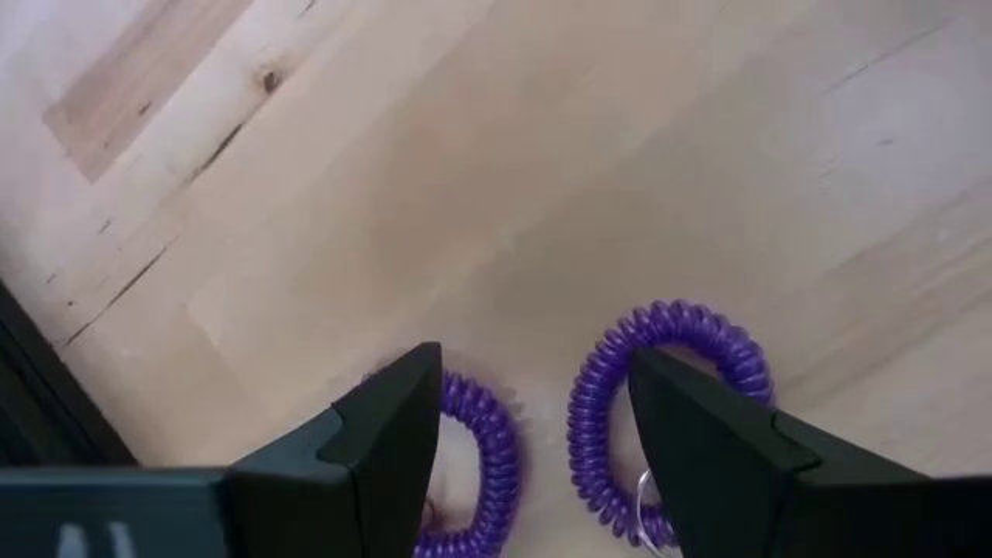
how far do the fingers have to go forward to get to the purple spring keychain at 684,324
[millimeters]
6 mm.
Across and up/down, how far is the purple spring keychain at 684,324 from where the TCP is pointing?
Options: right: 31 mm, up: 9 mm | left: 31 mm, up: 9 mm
right: 31 mm, up: 9 mm
